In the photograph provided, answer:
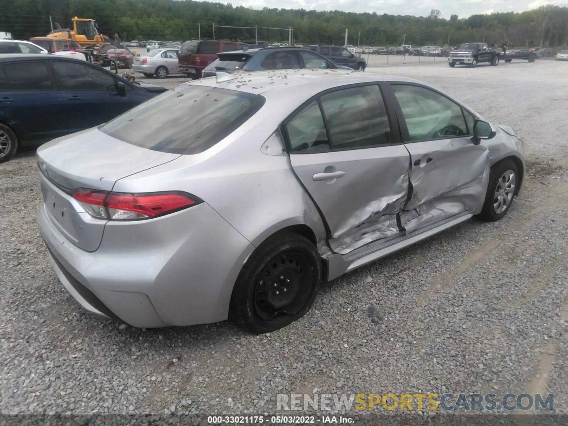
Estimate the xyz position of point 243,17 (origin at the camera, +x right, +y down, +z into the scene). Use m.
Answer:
(-5.12, -24.55, 52.78)

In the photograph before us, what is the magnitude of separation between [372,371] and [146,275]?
1406mm

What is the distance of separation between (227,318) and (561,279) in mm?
2779

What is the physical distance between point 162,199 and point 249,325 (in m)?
0.99

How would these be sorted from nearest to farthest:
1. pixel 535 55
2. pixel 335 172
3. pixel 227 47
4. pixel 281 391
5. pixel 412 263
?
pixel 281 391 → pixel 335 172 → pixel 412 263 → pixel 227 47 → pixel 535 55

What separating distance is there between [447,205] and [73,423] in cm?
333

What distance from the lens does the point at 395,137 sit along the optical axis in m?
3.31

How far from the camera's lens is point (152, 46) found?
32.7m

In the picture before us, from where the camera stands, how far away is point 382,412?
2.22 m

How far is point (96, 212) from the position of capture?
223cm

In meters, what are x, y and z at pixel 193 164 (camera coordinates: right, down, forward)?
(-0.51, -0.27, 2.33)

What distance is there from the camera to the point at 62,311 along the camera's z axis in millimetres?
2939

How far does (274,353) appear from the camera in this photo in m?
2.61

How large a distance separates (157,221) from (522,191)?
4784 millimetres

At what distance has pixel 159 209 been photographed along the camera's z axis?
2182mm

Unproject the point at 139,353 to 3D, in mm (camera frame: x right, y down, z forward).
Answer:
(-891, 863, 2580)

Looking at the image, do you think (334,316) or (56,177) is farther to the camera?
(334,316)

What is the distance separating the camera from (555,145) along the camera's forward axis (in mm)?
8016

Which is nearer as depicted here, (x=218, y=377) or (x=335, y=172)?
(x=218, y=377)

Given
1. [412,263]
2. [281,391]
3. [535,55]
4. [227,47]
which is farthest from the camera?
[535,55]

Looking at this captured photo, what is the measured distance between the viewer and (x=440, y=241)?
416cm

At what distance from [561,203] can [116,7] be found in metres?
46.7
